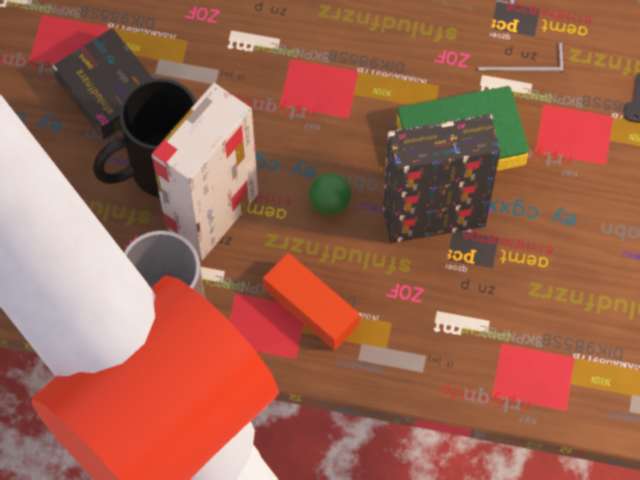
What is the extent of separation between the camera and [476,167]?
1.70 m

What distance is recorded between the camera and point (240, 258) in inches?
71.51

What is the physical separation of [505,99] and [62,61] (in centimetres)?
42.5

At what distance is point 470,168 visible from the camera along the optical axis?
5.562ft

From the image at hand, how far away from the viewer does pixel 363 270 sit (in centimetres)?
181.2

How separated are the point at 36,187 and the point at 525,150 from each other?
70.9cm

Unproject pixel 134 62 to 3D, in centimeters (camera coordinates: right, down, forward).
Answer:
(-17.8, -17.0, 186.3)

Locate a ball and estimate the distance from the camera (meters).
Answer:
[330, 193], 1.800 meters

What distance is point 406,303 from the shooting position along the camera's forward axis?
179.9 cm

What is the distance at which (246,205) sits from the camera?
183.1cm

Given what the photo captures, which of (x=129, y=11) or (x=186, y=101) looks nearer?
(x=186, y=101)

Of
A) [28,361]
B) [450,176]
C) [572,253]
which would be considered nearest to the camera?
[450,176]

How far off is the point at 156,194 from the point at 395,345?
0.27 metres

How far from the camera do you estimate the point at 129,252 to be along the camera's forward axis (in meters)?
1.72

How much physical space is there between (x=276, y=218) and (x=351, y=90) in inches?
6.02

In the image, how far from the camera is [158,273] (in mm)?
1803

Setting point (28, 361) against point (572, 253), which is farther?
point (28, 361)

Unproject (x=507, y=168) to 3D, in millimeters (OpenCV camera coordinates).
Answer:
(178, -68, 1849)
